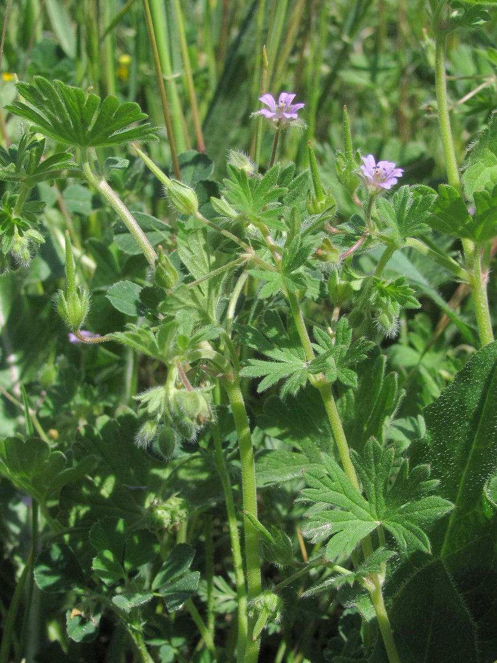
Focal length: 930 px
**depth of the green flower bud near (265, 610)
Measure in cm.**
16.7

**Any idea how wide the hairy stem near (121, 212) is? Measure in cm.**
0.2

**Report the depth value at the green seed pod near (73, 307). Measure in cm.**
17.5

**what is distance of the palmate leaf near (79, 116) to the camera
Measure in cm.**
16.8

**What depth does the camera see the purple flower near (280, 109) at? Measure in cm.**
18.3

